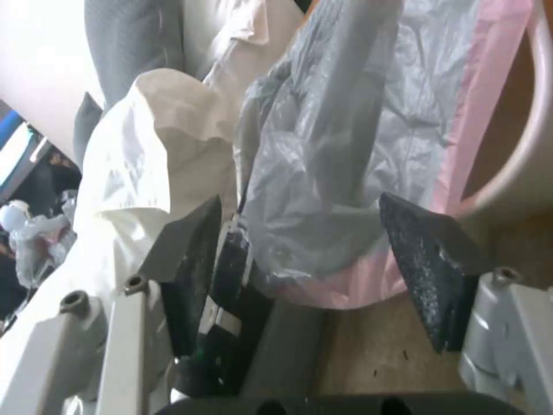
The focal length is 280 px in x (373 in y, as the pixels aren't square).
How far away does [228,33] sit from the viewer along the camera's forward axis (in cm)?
62.5

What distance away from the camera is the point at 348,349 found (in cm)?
58.4

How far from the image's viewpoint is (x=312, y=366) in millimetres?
556

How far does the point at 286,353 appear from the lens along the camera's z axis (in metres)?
0.498

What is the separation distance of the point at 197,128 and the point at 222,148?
0.186 feet

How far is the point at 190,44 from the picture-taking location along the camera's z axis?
0.676 m

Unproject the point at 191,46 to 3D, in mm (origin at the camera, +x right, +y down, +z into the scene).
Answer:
(-202, -292, 677)

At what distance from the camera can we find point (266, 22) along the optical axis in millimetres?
621

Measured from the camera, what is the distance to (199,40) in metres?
0.671

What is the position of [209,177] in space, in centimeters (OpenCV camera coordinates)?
(-11.2, -3.9, 48.4)

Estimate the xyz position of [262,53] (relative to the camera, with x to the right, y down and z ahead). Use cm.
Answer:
(-2.9, -26.1, 63.1)

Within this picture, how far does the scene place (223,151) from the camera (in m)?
0.493

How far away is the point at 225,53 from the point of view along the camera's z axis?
0.593 m
